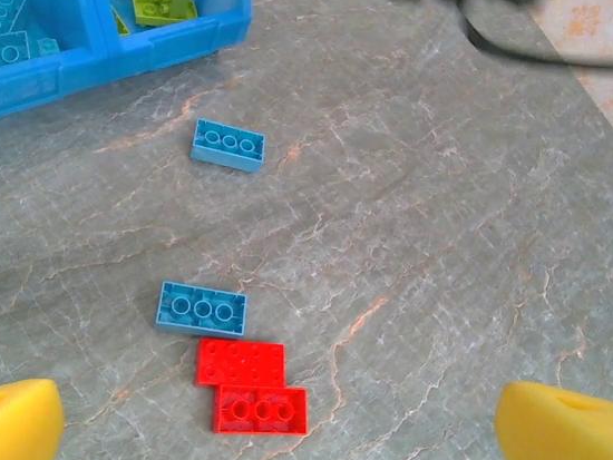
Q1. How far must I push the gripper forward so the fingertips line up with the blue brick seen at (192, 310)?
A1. approx. 7.7 in

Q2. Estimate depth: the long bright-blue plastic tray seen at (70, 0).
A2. approx. 12.9 in

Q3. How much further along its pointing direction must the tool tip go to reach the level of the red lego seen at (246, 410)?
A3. approx. 5.9 in

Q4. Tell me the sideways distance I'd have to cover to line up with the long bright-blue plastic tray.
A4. 6.2 in to the left

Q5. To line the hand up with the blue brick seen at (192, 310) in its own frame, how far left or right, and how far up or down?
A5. 2.5 in to the left; 4.6 in down

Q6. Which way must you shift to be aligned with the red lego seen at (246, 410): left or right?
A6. left

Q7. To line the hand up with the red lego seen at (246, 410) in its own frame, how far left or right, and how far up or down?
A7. 0.8 in to the left; 6.5 in down

